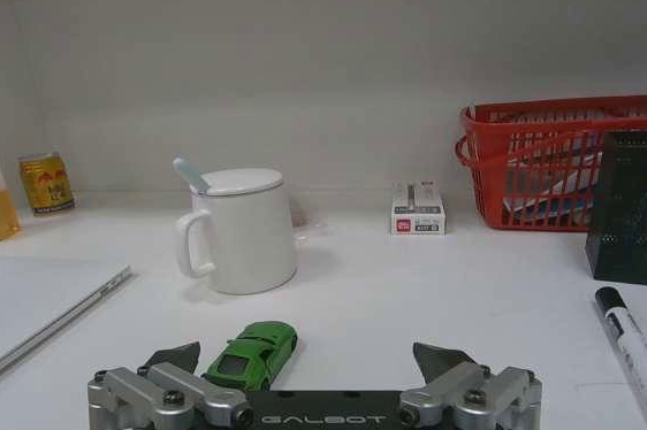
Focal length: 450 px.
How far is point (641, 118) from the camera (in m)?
0.386
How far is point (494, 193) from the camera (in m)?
0.469
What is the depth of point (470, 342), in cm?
30.8
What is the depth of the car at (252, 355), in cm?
28.7
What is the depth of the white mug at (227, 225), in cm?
40.3
